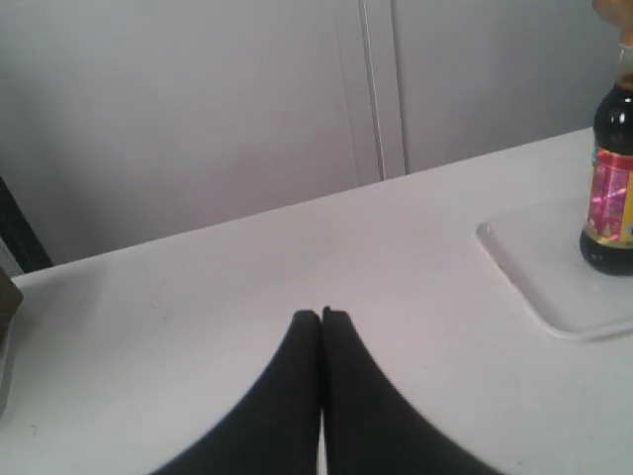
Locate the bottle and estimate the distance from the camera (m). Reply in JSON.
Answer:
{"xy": [612, 188], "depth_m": 0.434}

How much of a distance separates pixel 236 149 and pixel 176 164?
5.16 inches

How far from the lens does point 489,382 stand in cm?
40.5

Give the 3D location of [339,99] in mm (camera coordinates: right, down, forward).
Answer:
(51, -241, 1010)

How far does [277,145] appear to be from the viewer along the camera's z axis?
3.428 feet

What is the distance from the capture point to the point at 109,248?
3.640ft

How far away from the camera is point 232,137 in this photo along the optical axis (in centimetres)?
102.0

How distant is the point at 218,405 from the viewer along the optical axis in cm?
43.4

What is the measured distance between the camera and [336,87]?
3.272 ft

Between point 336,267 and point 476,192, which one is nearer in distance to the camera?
point 336,267

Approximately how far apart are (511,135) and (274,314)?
822mm

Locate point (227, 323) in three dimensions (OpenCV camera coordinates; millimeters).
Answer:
(-94, 115, 522)

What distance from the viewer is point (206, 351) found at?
49.1 centimetres

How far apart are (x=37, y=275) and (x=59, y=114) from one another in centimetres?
40.5

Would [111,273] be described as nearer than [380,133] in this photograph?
Yes

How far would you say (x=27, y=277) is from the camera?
67.1 centimetres

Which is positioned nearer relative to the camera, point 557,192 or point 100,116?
point 557,192

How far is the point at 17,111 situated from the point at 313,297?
74.5 cm
